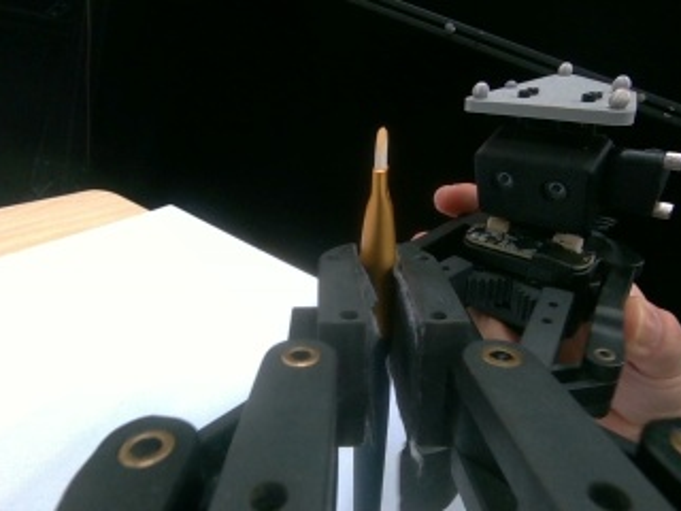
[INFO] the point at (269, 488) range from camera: 4.7 centimeters
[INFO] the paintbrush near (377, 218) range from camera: 9.7 centimeters
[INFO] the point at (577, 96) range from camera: 15.6 centimeters
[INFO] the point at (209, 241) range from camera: 51.2 centimeters
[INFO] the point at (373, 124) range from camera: 113.1 centimeters
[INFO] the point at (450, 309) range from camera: 8.0 centimeters
